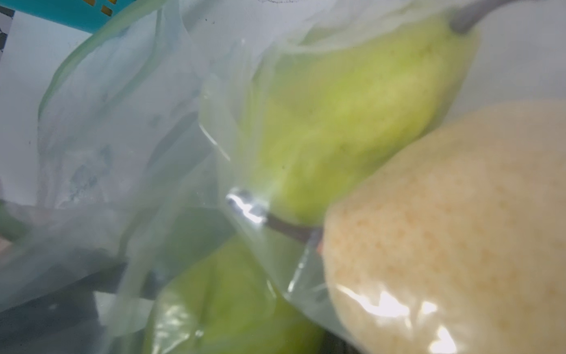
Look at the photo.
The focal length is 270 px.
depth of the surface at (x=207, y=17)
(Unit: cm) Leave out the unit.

21.2

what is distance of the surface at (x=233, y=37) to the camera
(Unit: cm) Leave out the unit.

19.3

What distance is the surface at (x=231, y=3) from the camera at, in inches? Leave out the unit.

7.8

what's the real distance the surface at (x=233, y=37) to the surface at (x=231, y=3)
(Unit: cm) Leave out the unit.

2.7

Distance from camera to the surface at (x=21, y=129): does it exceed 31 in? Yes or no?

No

